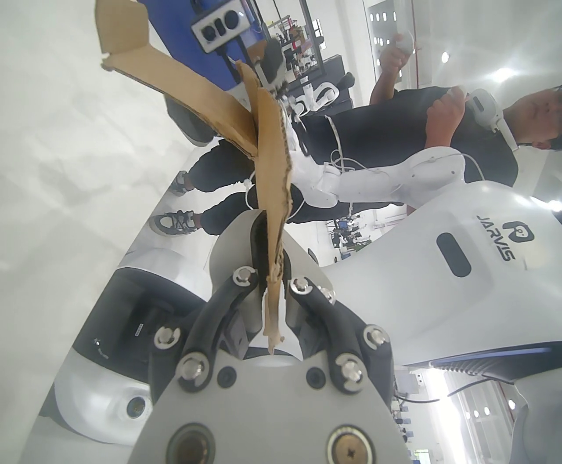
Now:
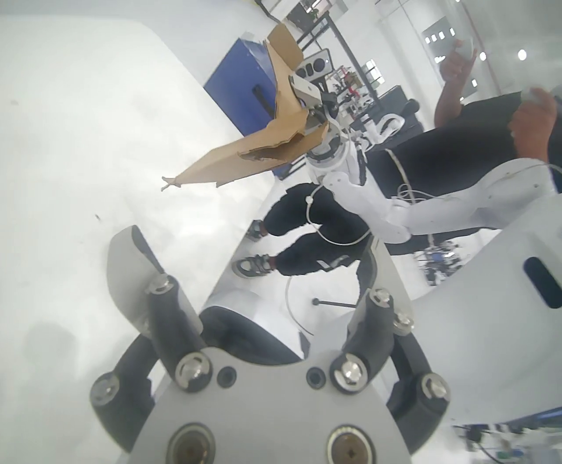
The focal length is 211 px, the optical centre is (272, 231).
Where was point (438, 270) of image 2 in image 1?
[342, 235]
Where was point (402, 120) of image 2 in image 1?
[337, 92]
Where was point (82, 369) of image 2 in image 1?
out of view
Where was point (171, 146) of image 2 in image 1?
[67, 45]
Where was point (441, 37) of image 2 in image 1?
[384, 18]
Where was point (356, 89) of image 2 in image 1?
[300, 46]
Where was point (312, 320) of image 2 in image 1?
hidden
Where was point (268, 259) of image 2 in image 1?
[192, 216]
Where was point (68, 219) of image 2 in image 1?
out of view
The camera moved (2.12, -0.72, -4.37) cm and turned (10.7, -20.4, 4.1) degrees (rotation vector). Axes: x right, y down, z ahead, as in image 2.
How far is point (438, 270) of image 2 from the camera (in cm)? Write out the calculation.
Match in image 1: (342, 235)
Lens distortion: too large to triangulate
Estimated depth ≈ 506.9 cm
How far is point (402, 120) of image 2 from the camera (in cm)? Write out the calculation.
Match in image 1: (337, 92)
Lens distortion: small
Corrected for the turn = (337, 92) rotated by (-10.7, 20.4, -4.1) degrees = (410, 117)
Disparity in x = 410 − 402 = 8 px, too small to triangulate
Estimated depth ≈ 276.8 cm
